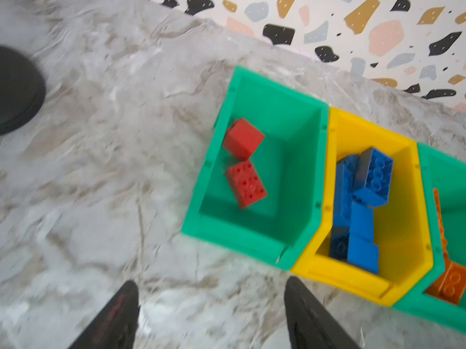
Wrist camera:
- If a robot asked for the leftmost of the red lego at (245, 183) and the blue brick at (372, 180) picked the red lego at (245, 183), did it make a mistake? Answer in JSON.
- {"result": "no"}
- Would a left-to-right scan of this photo reach the red lego at (245, 183) before the blue brick at (372, 180)? Answer in JSON.
- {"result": "yes"}
